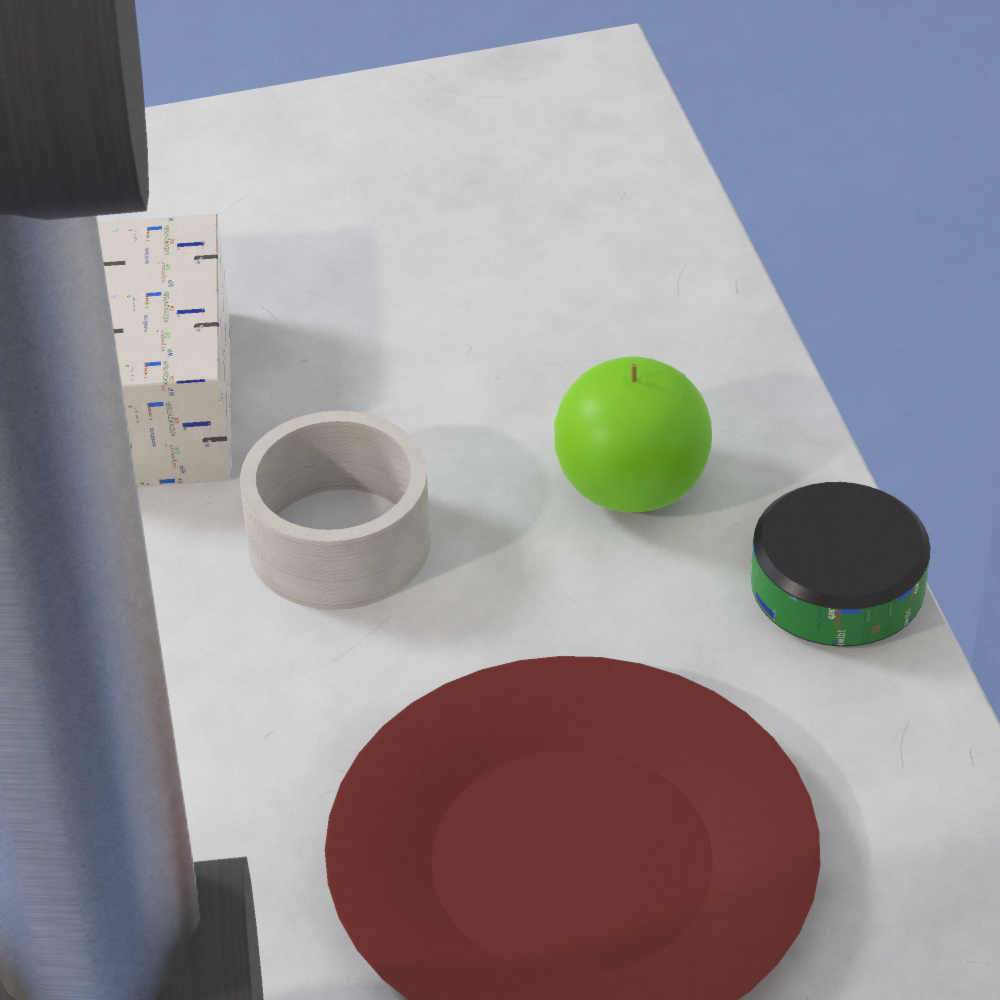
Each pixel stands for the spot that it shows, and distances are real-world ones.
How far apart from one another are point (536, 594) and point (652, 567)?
0.197 ft

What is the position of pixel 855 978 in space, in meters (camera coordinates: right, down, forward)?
(0.153, 0.206, 1.169)

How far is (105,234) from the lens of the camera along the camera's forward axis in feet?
4.684

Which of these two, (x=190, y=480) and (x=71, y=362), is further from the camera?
(x=190, y=480)

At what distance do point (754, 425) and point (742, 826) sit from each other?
0.893 ft

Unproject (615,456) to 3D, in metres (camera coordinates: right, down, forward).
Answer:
(0.056, -0.021, 1.324)

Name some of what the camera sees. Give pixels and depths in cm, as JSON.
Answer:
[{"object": "can", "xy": [840, 563], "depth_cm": 129.6}, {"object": "plate", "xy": [572, 839], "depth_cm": 122.1}]

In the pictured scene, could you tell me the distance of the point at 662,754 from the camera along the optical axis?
1251mm

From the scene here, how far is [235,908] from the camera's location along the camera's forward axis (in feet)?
3.295

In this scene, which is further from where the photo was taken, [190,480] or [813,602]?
[190,480]

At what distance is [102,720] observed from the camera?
897mm

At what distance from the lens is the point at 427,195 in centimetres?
155.7

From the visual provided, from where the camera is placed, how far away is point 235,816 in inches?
48.80

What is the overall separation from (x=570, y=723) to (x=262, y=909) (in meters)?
0.169

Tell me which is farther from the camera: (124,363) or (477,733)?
(124,363)

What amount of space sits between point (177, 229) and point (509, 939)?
45.0cm

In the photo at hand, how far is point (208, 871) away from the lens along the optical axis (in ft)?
3.362

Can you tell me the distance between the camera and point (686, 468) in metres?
1.334
